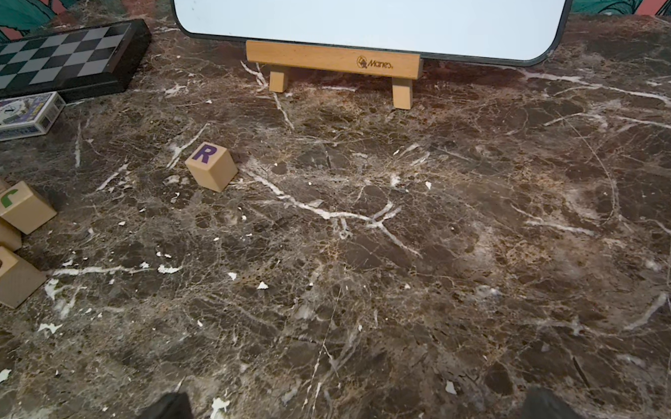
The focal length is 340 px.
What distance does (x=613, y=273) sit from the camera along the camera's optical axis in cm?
23.1

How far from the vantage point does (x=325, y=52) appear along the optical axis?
35.7 cm

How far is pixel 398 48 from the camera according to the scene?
333 mm

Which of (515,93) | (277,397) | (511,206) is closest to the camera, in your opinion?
(277,397)

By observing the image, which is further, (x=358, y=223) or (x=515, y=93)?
(x=515, y=93)

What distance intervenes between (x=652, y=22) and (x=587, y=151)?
252mm

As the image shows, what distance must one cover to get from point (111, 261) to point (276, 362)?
178mm

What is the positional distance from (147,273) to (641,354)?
360 millimetres

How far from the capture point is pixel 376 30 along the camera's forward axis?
334 mm

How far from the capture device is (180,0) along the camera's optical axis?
39.7cm

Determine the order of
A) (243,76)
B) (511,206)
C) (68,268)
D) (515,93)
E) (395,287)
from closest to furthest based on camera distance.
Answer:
1. (395,287)
2. (511,206)
3. (68,268)
4. (515,93)
5. (243,76)

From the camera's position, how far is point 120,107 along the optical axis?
0.44 metres

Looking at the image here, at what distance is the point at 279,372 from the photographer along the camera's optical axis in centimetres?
22.5

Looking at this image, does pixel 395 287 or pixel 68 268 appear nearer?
pixel 395 287

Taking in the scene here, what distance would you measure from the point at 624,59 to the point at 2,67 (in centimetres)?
78.9

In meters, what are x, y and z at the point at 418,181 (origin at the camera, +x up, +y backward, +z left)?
(0.023, -0.306, -0.077)

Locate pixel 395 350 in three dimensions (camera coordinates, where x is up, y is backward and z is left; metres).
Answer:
(-0.088, -0.222, -0.041)

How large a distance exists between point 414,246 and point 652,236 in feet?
0.58

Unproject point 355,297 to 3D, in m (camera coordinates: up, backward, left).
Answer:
(-0.061, -0.249, -0.015)

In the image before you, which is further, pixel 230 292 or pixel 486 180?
pixel 486 180

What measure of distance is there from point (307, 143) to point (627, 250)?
0.29 meters

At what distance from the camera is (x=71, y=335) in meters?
0.26

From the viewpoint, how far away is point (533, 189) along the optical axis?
0.28 metres
